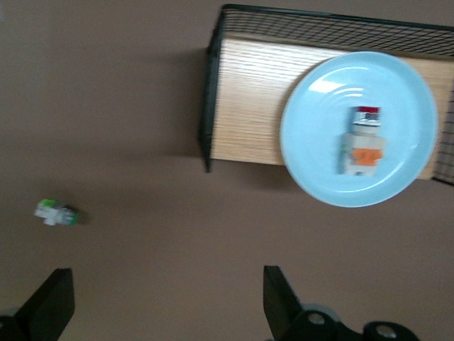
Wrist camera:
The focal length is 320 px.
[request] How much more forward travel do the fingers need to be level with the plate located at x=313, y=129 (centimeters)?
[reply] Roughly 22.8 cm ahead of the tips.
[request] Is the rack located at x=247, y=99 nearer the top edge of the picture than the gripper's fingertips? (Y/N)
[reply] Y.
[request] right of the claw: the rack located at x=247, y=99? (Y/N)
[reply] Y
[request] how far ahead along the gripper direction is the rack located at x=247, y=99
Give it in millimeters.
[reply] About 236 mm along the axis.
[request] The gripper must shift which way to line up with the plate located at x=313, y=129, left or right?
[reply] The answer is right.
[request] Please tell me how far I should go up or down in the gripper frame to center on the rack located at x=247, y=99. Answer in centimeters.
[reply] In gripper coordinates, the vertical correction needed to align with the rack located at x=247, y=99 is 10.6 cm up.
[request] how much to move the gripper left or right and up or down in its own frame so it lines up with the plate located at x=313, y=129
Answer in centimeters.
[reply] Move the gripper 15.6 cm right and 7.0 cm up.
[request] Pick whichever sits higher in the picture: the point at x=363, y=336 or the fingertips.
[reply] The fingertips are higher in the picture.
